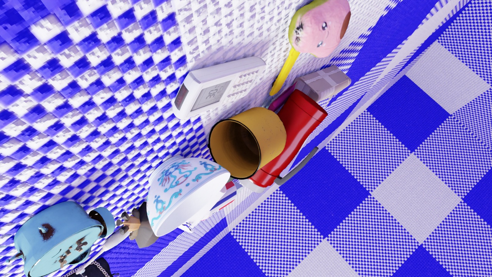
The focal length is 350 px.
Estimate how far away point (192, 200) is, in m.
0.51
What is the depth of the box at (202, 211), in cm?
65.8
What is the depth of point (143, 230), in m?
0.55
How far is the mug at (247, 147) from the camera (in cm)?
59.5
